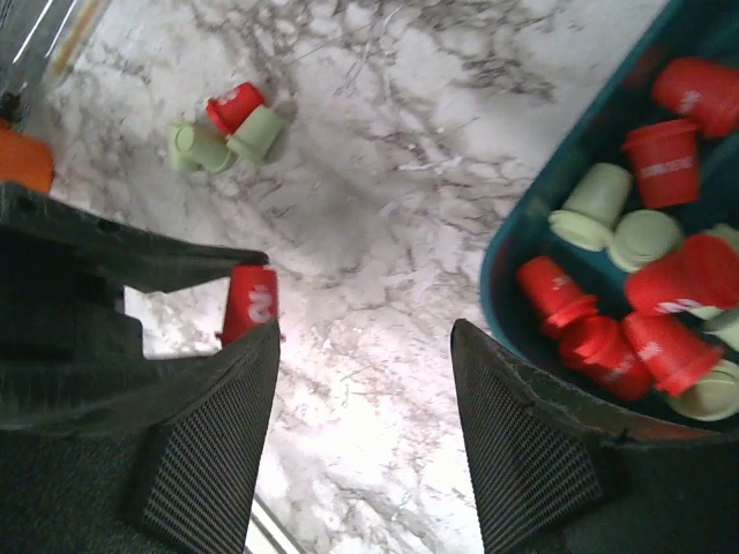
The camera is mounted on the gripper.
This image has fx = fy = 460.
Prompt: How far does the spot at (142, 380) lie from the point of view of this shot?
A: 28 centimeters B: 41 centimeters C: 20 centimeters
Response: C

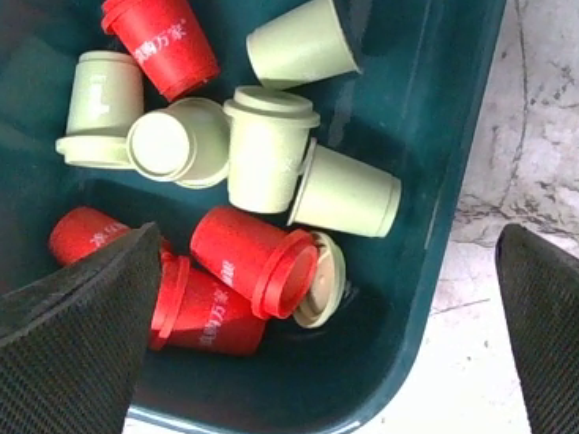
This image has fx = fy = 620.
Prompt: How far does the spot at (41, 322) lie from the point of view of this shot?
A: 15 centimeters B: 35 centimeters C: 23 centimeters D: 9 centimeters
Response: D

